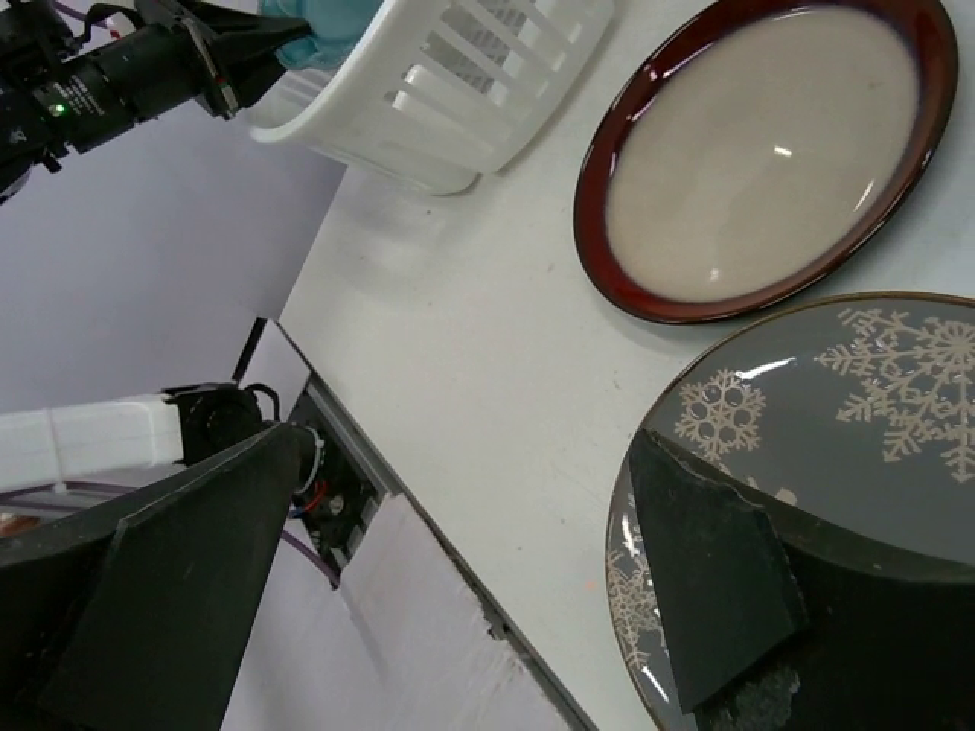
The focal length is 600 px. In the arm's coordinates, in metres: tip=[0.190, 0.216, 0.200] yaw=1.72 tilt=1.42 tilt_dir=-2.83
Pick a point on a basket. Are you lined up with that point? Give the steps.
Basket: pixel (448, 84)
Going straight down, the gripper lands at: (777, 540)
Error right in the picture: about -0.113 m
Error up in the picture: about 0.307 m
Picture right, in the arm's axes = (cos(yaw), sin(yaw)) = (cos(1.72), sin(1.72)) = (-0.149, 0.989)
Picture up, in the arm's axes = (-sin(yaw), cos(yaw)) = (-0.989, -0.149)
Move = error right * picture right + error up * picture up = -0.113 * (-0.149, 0.989) + 0.307 * (-0.989, -0.149) = (-0.287, -0.158) m
Goal = tip + move = (0.190, 0.216) + (-0.287, -0.158) = (-0.097, 0.058) m
Distance to move = sqrt((-0.287)^2 + (-0.158)^2) = 0.328 m
Lined up (within 0.02 m)? 0.328 >= 0.02, so no
